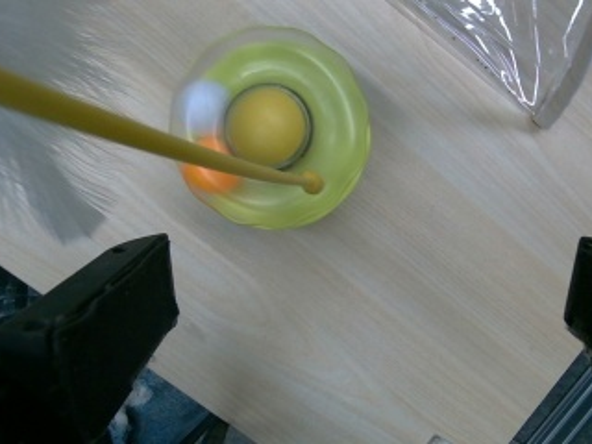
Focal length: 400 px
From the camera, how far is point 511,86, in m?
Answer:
0.221 meters
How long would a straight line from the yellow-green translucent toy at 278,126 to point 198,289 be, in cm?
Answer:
11.5 centimeters
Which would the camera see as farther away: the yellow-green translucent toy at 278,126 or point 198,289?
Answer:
Point 198,289
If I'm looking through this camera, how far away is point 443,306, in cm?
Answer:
23.2 centimeters
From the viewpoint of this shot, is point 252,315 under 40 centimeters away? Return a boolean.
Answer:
True
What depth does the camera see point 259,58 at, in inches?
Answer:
6.4 inches
